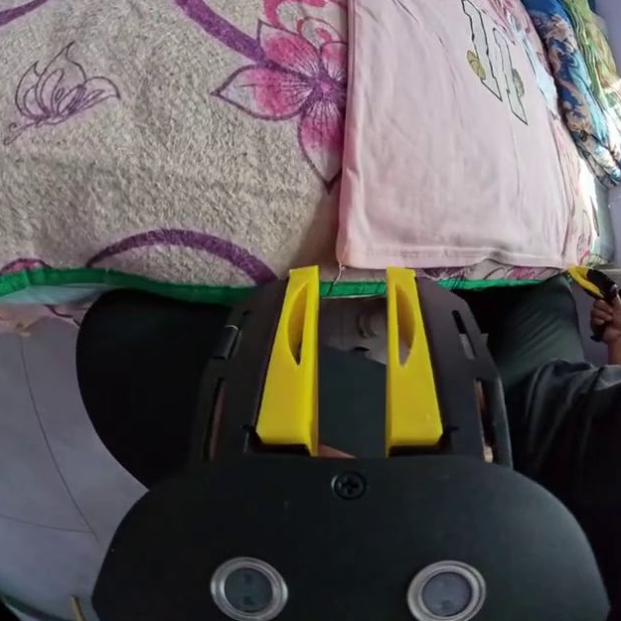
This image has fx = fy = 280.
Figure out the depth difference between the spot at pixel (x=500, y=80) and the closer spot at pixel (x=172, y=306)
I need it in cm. 12.8
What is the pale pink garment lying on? It is lying on a flower-patterned cloth with a green edge.
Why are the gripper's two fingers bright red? They're yellow, not red.
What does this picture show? A black gripper with yellow fingers is held in front of a flower-patterned cloth with a pale pink garment laid on it, and part of a person is visible at the right.
